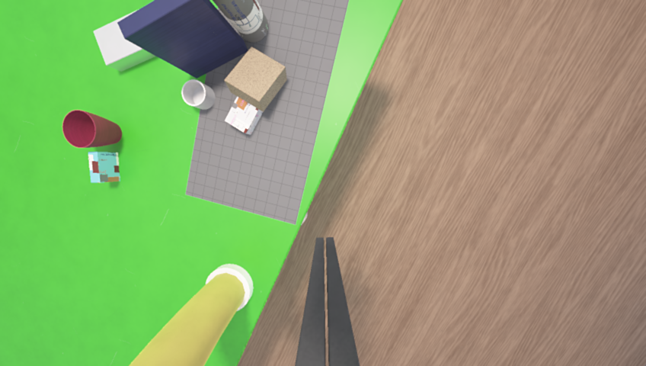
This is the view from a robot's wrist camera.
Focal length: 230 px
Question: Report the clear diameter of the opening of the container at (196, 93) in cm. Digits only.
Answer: 4.0

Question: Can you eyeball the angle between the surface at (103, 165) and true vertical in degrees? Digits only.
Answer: 0

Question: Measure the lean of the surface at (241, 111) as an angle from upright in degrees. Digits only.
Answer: 90

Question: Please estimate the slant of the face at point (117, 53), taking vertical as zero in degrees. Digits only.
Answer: 90

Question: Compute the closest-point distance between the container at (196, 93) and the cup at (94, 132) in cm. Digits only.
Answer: 15.4

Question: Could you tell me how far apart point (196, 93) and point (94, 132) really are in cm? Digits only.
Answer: 21.9

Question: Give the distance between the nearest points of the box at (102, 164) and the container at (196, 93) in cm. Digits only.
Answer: 19.2

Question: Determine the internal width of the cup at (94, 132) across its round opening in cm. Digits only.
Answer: 6.3

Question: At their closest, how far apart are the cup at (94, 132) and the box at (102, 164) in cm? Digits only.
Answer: 0.8

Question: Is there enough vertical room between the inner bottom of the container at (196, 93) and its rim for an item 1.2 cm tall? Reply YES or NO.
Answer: YES

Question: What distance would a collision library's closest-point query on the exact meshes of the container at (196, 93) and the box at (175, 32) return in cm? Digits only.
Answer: 1.4

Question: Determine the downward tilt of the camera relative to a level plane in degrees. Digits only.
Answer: 82

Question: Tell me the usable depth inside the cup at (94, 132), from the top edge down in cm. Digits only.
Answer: 5.3

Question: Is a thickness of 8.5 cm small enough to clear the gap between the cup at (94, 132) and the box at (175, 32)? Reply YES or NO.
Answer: YES

